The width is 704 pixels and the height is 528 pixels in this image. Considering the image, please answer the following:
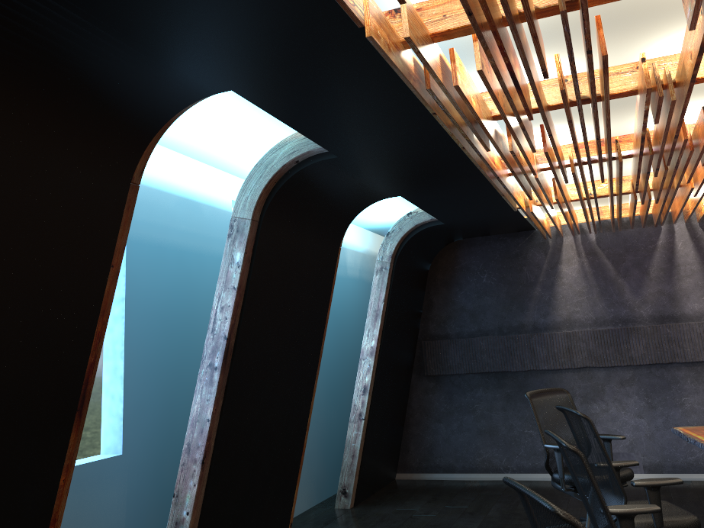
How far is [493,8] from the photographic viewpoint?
264cm

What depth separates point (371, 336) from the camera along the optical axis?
26.1 feet

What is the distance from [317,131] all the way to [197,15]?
1632 mm

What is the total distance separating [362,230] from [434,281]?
1811 millimetres

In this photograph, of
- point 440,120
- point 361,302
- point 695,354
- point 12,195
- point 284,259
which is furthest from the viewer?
point 361,302

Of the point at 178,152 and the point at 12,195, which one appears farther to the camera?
the point at 178,152

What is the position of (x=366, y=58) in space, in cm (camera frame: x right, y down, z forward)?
(7, -99, 313)

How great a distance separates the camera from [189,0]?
2.49 m

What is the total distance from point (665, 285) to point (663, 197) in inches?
81.4

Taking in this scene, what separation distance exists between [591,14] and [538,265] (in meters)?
5.31

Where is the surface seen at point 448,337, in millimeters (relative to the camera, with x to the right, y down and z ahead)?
(1294, 973, 9290)

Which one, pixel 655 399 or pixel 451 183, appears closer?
pixel 451 183

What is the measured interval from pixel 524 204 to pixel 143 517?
174 inches

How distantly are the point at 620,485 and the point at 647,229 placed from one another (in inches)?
196

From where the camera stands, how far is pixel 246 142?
5.95 meters

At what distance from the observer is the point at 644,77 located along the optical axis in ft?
11.4

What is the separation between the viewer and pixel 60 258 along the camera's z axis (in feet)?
10.6

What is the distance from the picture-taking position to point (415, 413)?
30.7ft

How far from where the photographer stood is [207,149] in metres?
6.07

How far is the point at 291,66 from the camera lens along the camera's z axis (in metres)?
3.16

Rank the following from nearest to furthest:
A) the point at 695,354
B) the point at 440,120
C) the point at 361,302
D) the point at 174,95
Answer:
the point at 174,95 < the point at 440,120 < the point at 695,354 < the point at 361,302

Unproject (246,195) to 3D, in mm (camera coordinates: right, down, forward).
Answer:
(-776, -501, 4902)
